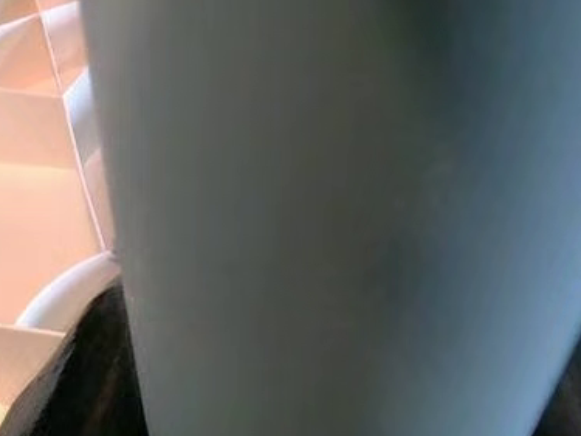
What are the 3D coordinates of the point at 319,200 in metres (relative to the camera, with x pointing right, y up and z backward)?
(0.002, 0.001, -0.049)

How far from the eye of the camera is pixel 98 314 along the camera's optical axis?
0.069 meters

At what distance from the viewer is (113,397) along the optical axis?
0.200ft

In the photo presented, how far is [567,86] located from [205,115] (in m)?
0.026

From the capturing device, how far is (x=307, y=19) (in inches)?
1.66

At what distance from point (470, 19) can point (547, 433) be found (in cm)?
4.1

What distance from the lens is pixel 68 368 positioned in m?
0.064

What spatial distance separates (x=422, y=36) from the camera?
4.2 cm

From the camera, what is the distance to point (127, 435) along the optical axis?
0.060m

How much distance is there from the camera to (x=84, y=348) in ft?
0.216

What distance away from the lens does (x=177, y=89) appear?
48mm

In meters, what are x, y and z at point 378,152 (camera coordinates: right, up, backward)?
(0.006, 0.005, -0.046)

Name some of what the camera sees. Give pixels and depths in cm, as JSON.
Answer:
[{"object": "leg", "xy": [372, 163], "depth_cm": 4.7}]
